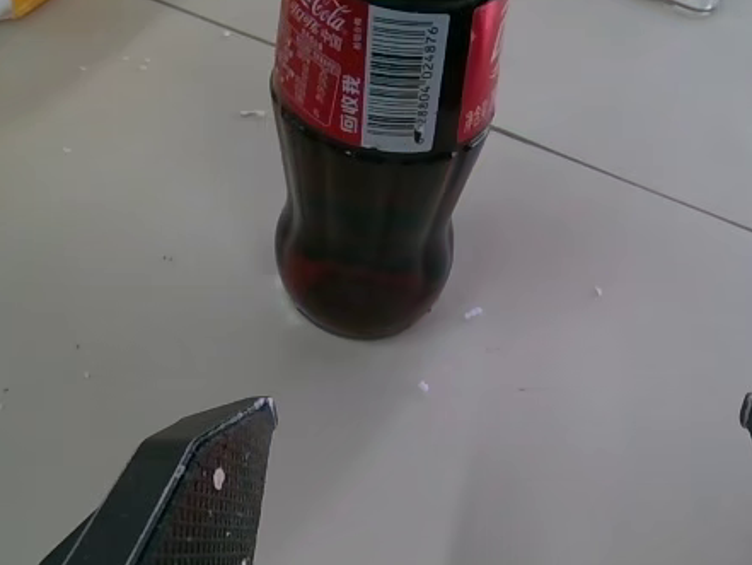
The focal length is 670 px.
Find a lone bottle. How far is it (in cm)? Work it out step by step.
Position in the image: (376, 163)
Opposite edges: (278, 137), (474, 162)
Apparent span = √((474 − 278)² + (162 − 137)²) = 198 px
Physical span ≈ 5.0 cm
Depth = focal length × physical span ÷ apparent span = 670 × 5.0 ÷ 198 = 16.9 cm
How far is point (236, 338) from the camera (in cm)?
22.2
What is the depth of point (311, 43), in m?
0.142
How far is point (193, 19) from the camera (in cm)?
30.4
